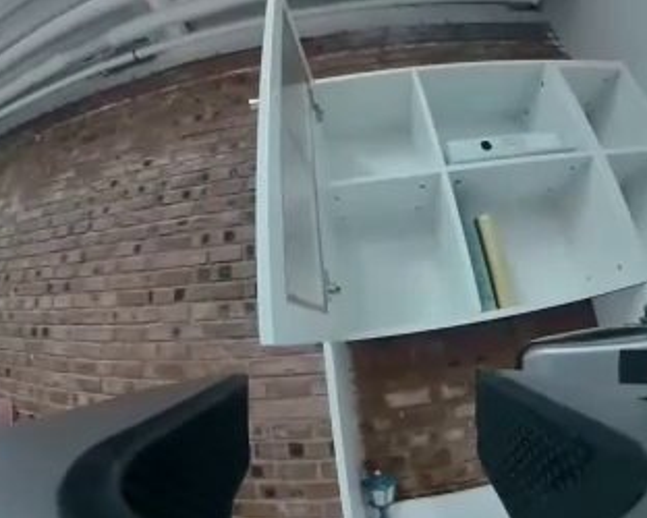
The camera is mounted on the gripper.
Need the farther of the surface at (224, 125) and the surface at (490, 177) from the camera.
(1) the surface at (490, 177)
(2) the surface at (224, 125)
2
the surface at (407, 54) or the surface at (94, 148) nearer to camera
(1) the surface at (407, 54)
(2) the surface at (94, 148)
1
So how far is the surface at (407, 54) from the surface at (459, 415)?
(1) 5.38 meters
(2) 1.48 meters
(3) 2.82 meters
2
distance from the surface at (407, 330) to the surface at (490, 177)?
(1) 0.45 meters
(2) 0.99 meters
(3) 0.67 meters
1
does the surface at (459, 415) exceed 2 meters in distance from the camera
(1) Yes
(2) No
2
